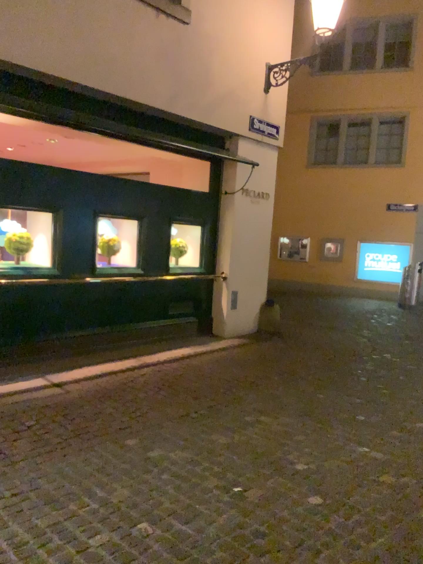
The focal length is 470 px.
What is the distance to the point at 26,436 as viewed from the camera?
3520 millimetres

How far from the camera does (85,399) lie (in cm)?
432

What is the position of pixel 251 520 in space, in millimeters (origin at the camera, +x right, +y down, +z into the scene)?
(221, 1333, 2582)

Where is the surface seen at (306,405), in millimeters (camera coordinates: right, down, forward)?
(899, 1219, 4449)

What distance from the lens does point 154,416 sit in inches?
159

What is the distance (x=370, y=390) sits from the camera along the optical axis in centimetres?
493

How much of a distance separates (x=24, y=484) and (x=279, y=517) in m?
1.53

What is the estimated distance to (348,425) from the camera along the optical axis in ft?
13.1

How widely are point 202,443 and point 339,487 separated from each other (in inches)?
41.1

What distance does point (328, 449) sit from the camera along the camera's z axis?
3516 mm

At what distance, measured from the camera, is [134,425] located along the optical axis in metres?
3.82

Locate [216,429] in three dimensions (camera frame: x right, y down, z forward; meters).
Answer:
(0.04, 1.24, 3.81)

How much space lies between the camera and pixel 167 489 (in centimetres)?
287

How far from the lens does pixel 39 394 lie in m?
4.32
